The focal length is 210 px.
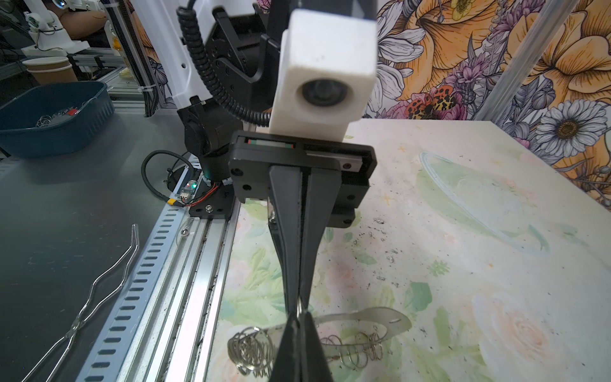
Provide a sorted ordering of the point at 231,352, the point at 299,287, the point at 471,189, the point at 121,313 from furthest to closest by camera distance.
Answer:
the point at 471,189 > the point at 121,313 > the point at 231,352 > the point at 299,287

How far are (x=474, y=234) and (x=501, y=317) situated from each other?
130 millimetres

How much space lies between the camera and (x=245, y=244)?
1.103 ft

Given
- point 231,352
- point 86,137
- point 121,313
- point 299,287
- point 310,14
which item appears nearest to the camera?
point 310,14

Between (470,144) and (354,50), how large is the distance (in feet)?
2.173

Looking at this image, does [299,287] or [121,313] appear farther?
[121,313]

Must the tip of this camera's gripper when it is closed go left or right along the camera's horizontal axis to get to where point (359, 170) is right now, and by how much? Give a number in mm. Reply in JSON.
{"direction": "right", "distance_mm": 44}

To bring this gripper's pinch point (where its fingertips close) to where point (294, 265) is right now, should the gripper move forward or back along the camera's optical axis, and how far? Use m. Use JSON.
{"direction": "forward", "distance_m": 0.022}

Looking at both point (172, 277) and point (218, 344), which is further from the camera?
point (172, 277)

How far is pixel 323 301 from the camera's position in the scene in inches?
11.03

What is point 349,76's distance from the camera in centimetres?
7.6

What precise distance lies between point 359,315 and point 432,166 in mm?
384

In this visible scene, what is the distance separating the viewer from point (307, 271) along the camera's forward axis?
0.384 ft

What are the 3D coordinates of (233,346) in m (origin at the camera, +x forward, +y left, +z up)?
(0.243, 0.075, -0.155)

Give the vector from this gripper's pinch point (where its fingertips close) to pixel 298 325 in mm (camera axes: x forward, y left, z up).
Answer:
(-13, 1, 6)

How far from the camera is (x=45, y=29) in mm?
824

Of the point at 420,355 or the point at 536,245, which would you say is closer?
the point at 420,355

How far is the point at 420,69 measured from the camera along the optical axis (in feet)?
1.997

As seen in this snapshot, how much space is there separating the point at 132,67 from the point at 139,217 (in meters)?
0.427

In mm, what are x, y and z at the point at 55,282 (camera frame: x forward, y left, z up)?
(283, 325, -102)

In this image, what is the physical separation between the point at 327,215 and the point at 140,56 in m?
0.689

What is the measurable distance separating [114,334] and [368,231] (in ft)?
1.190

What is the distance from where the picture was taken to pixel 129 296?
0.276 meters

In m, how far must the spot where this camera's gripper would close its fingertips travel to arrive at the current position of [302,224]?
0.050

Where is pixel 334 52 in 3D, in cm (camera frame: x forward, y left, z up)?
(7.2, -1.2, 4.6)

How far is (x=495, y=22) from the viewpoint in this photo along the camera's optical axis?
0.543 meters

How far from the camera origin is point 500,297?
0.964 feet
